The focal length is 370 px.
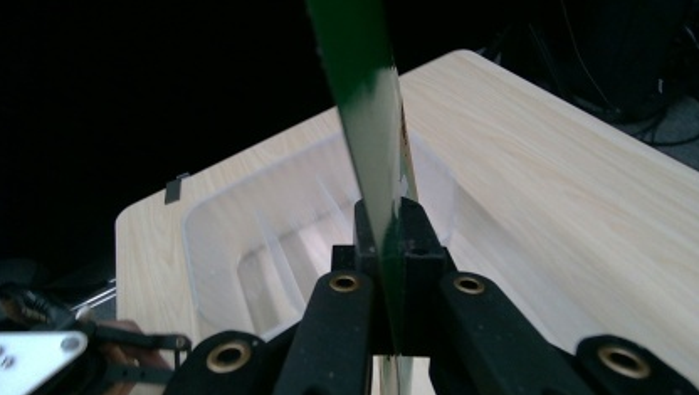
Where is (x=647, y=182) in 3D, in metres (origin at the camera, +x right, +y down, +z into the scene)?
(0.303, -0.015, 0.369)

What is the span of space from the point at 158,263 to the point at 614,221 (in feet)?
1.638

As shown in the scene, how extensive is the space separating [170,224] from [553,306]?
0.450m

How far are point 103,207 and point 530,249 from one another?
43.83 inches

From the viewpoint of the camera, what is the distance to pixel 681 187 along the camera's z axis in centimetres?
35.7

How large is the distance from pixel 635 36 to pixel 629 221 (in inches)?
42.71

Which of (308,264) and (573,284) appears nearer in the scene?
(573,284)

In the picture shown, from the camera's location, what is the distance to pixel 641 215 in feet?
1.137

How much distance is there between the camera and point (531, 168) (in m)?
0.414

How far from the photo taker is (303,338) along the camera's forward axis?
0.189ft

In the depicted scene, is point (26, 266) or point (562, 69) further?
point (562, 69)

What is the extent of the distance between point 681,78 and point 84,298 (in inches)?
85.86

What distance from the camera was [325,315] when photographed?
63 millimetres

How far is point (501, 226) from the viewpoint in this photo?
0.375m

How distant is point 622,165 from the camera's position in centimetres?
38.9

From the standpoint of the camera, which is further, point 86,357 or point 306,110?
point 306,110

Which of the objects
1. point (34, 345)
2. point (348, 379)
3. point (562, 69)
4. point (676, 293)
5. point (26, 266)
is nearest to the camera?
point (348, 379)

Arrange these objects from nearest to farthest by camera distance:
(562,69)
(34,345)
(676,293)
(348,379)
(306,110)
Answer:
(348,379)
(34,345)
(676,293)
(306,110)
(562,69)

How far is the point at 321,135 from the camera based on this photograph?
535mm

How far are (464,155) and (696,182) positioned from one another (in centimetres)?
22.3

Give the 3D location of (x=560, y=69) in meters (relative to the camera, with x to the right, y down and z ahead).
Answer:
(0.778, -0.472, 1.342)

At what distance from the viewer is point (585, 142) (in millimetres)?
422

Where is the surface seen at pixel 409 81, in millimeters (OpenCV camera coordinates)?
(95, -185, 582)
